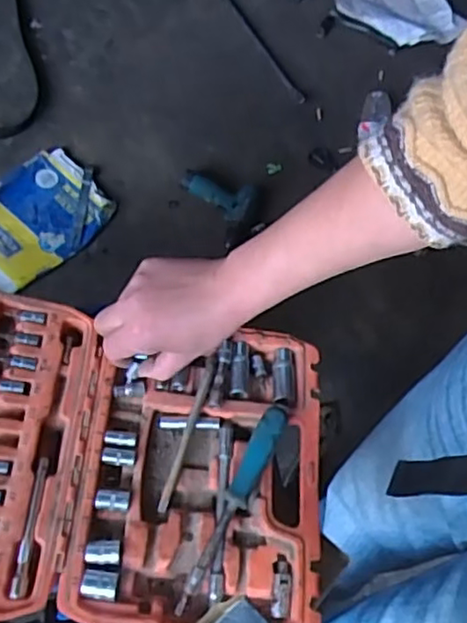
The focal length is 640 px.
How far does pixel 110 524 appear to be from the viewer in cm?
49.7

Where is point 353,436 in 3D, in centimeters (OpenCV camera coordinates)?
(24.1, 25.0, 131.3)

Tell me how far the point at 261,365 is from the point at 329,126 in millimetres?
1203

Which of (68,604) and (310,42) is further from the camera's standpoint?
(310,42)

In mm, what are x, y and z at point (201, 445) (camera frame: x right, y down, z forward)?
(-26, 111, 535)

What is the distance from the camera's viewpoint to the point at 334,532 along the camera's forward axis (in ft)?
2.83

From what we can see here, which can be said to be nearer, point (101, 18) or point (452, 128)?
point (452, 128)

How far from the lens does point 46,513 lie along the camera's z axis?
1.569 ft

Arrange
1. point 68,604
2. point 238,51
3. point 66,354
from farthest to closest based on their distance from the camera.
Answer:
point 238,51
point 66,354
point 68,604

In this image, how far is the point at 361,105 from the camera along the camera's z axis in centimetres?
168.9

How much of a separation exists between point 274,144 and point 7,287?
0.72 metres

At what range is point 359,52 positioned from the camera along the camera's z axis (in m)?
1.77

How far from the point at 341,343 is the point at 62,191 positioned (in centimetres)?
66.4

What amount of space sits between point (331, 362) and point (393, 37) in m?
1.07

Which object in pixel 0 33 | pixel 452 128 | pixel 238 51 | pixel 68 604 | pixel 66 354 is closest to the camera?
pixel 452 128

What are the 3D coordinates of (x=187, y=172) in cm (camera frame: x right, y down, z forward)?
(-10.2, -31.1, 141.8)

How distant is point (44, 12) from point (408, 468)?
4.641ft

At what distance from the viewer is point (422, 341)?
1.31 meters

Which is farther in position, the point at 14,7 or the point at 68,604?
the point at 14,7

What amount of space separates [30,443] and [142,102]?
1136mm

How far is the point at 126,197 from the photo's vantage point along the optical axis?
139.9cm

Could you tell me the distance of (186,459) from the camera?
53.1cm

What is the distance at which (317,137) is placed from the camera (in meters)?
1.60
